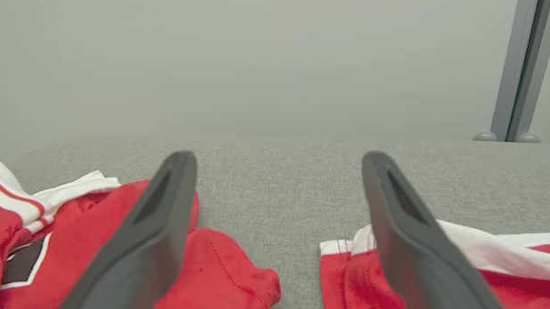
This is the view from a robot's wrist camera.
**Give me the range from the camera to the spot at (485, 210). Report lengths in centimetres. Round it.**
32 cm

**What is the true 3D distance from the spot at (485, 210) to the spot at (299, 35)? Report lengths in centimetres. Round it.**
45 cm

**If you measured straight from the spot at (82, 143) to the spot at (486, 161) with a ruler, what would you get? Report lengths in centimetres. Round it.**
43 cm

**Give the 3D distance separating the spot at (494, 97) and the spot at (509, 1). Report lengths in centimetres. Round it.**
15 cm

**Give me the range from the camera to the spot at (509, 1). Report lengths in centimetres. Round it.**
62 cm

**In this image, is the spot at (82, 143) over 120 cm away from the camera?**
No

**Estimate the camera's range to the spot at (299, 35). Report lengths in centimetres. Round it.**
69 cm

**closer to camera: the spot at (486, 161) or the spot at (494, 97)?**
The spot at (486, 161)

